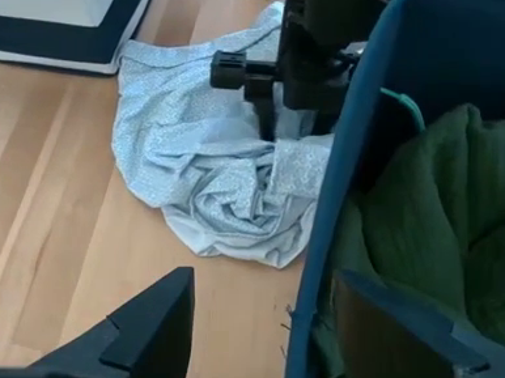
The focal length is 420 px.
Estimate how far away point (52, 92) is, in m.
0.54
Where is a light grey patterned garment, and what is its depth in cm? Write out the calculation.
Location: (232, 183)
Edges: (124, 176), (309, 127)
Apparent size = √((309 - 124)² + (176 - 127)²) = 191 px
True size ≈ 21.1 cm
Distance = focal length · true size / apparent size = 420 · 21.1 / 191 = 46.4 cm
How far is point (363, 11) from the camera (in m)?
0.30
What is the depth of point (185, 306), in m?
0.09
